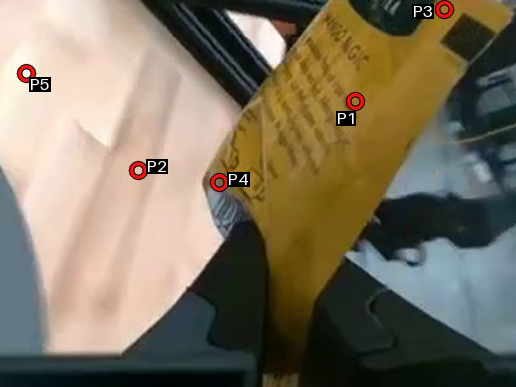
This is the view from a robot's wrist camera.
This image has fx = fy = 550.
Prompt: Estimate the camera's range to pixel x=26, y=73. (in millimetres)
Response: Approximately 349 mm

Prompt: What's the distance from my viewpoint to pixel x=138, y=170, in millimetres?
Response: Approximately 415 mm

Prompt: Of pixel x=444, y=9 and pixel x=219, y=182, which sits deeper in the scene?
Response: Pixel x=219, y=182

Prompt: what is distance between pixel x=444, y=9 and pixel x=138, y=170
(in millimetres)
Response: Approximately 356 mm

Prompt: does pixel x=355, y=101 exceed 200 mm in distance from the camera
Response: No

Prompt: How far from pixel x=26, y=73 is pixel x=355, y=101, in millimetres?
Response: Approximately 320 mm

